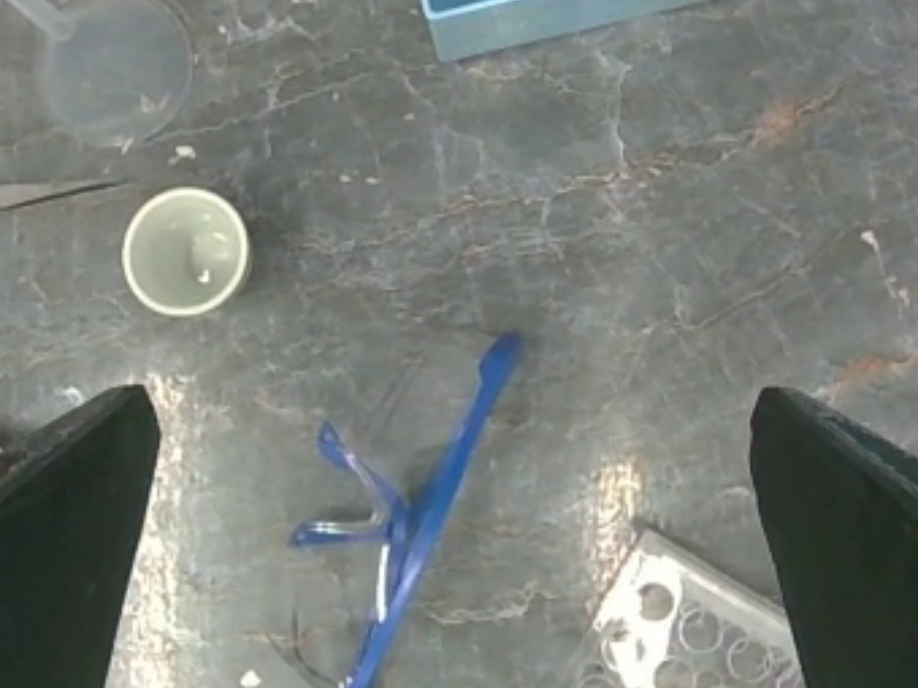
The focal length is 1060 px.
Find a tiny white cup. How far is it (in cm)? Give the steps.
Pixel: (188, 247)
Edge pixels: (186, 188), (186, 315)
Size in pixels = 315 - 188 = 127 px
Actual size ≈ 4.6 cm
Depth = focal length * actual size / size in pixels = 1060 * 4.6 / 127 = 38.4 cm
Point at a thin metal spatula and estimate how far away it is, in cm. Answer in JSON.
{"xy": [14, 193], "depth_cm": 41.8}
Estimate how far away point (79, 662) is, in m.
0.121
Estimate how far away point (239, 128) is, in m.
0.418
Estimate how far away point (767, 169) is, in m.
0.408
